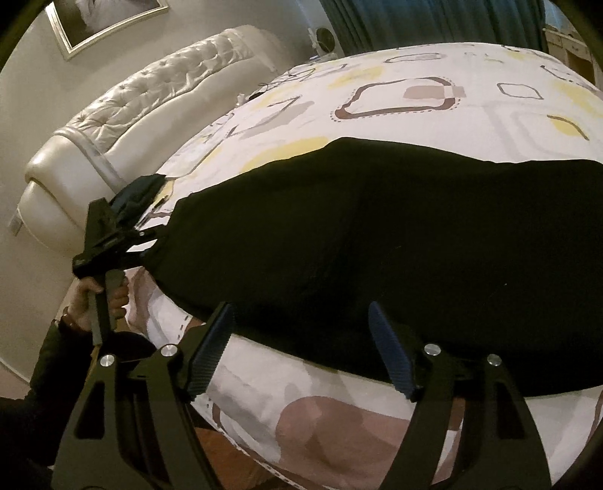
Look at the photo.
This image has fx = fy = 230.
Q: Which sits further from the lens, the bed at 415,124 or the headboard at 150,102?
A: headboard
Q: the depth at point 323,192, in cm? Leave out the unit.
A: 23.5
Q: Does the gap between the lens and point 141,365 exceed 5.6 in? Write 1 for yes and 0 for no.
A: 0
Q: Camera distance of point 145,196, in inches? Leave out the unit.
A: 23.5
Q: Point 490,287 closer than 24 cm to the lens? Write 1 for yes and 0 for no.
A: 1
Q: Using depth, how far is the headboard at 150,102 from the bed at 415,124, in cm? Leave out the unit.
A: 118.0
